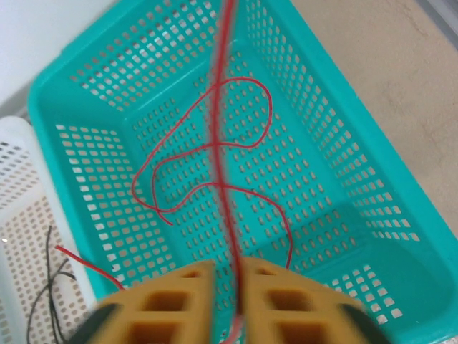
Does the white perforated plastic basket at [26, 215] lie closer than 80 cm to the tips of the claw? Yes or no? yes
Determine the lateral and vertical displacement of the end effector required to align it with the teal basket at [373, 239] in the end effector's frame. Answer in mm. right by 136 mm; down by 106 mm
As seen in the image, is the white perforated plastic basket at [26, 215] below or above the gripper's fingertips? above
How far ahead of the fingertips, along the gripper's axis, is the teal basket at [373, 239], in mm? roughly 141 mm
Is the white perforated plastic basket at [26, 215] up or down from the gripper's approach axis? down
